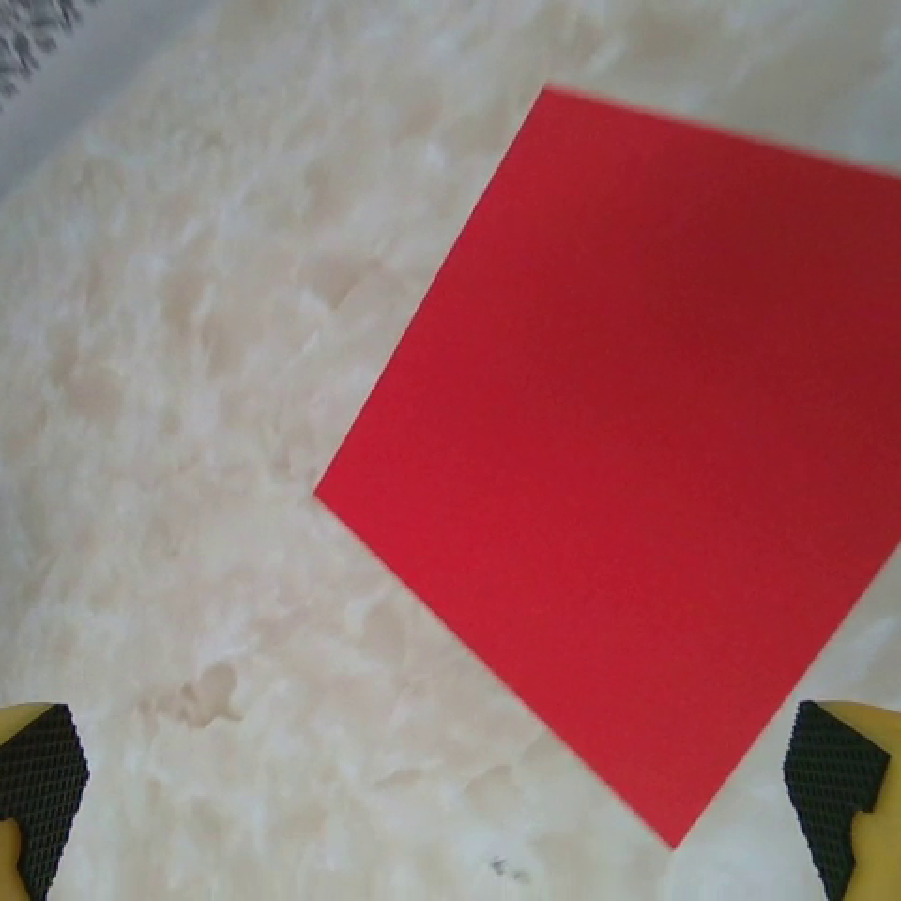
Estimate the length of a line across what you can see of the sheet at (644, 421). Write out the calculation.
True size: about 18.9 cm
Edges: (475, 653), (834, 162)
Size in pixels = sqrt((834 - 475)^2 + (653 - 162)^2) = 608 px
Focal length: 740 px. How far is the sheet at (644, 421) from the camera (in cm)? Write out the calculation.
Distance from the camera = focal length * true size / size in pixels = 740 * 18.9 / 608 = 23.0 cm
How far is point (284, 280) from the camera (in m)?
0.362
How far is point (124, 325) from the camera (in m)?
0.452
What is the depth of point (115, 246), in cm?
48.1
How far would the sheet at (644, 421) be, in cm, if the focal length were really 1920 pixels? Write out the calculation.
Distance from the camera = focal length * true size / size in pixels = 1920 * 18.9 / 608 = 59.7 cm
